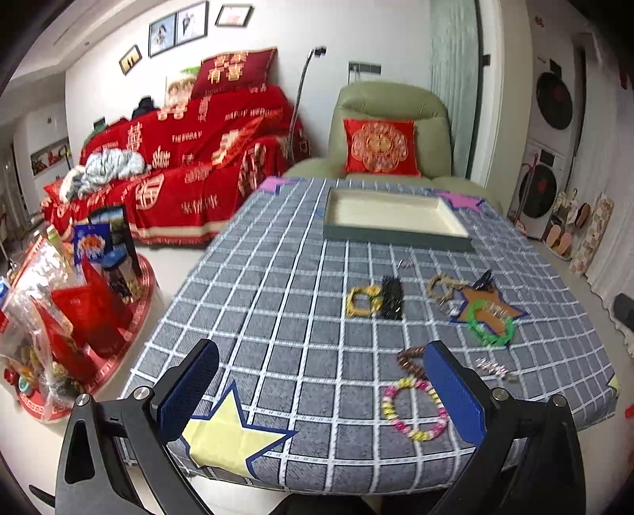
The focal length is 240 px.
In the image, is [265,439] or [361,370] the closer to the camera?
[265,439]

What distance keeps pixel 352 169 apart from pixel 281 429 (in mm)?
1254

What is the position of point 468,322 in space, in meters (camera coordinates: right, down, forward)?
(0.203, 0.070, 0.286)

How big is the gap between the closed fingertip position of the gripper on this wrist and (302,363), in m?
0.135

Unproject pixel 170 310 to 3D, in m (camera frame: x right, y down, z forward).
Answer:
(-0.209, 0.055, 0.294)

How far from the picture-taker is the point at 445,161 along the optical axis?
1259 mm

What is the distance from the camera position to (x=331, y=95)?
156.6 centimetres

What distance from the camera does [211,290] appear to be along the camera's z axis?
0.332m

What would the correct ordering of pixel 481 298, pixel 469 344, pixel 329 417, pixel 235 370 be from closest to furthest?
pixel 329 417 → pixel 235 370 → pixel 469 344 → pixel 481 298

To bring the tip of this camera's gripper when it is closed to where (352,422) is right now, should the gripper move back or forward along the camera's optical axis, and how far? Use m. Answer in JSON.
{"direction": "forward", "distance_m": 0.064}

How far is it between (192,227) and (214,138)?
75.7cm

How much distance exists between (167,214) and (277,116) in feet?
2.855

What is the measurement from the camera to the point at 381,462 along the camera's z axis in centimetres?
16.0

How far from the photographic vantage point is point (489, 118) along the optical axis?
983 millimetres

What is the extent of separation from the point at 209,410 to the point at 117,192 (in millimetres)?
1757

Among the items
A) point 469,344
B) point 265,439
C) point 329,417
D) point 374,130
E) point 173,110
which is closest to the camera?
point 265,439

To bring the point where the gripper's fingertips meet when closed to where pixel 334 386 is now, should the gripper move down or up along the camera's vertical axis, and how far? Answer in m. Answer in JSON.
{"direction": "down", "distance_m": 0.081}

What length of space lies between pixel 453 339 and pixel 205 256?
407 millimetres

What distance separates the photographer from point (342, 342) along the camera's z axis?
27.1 centimetres

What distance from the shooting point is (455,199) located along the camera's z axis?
2.160 feet

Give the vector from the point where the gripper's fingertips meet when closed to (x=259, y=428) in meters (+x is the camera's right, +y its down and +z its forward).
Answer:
(-0.055, 0.110, 0.056)

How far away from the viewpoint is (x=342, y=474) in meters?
0.153

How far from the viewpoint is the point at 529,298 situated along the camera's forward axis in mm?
314

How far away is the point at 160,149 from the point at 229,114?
671mm

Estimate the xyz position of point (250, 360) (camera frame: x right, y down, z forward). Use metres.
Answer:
(-0.076, 0.098, 0.249)

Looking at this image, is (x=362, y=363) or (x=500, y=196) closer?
(x=362, y=363)

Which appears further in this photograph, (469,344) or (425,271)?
(425,271)
